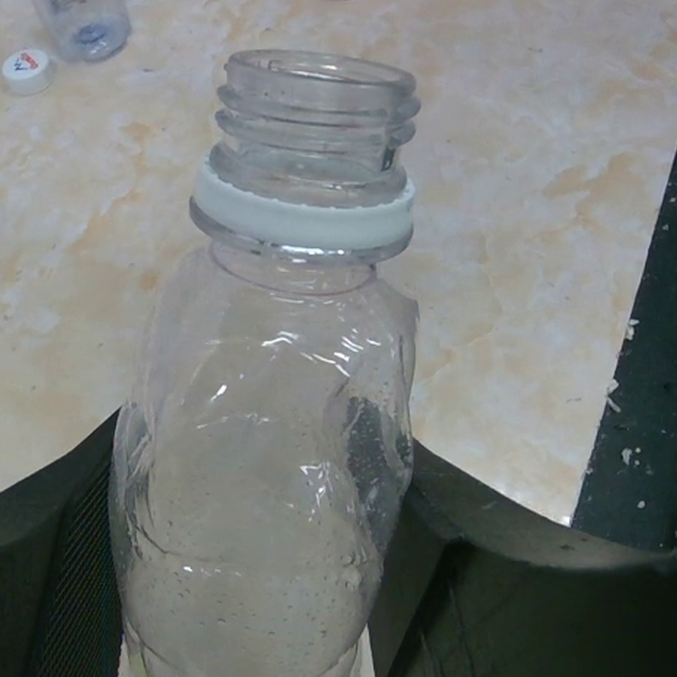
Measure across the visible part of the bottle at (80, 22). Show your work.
Actual size: about 5.4 cm
Edges: (44, 22), (130, 22)
Size in pixels = 130 - 44 = 86 px
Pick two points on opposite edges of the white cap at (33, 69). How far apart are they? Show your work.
Actual size: about 3.1 cm
Edges: (6, 82), (51, 61)
Size in pixels = sqrt((51 - 6)^2 + (82 - 61)^2) = 50 px
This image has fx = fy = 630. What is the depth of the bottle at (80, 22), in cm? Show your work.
Depth = focal length * actual size / size in pixels = 630 * 5.4 / 86 = 39.6 cm
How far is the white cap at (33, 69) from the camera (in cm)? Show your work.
Depth = focal length * actual size / size in pixels = 630 * 3.1 / 50 = 39.1 cm
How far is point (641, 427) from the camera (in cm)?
26.0
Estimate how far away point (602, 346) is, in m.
0.264
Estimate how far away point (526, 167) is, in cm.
32.0
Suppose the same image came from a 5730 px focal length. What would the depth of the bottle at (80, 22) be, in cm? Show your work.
Depth = focal length * actual size / size in pixels = 5730 * 5.4 / 86 = 359.8 cm
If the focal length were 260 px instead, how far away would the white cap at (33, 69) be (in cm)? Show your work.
Depth = focal length * actual size / size in pixels = 260 * 3.1 / 50 = 16.1 cm
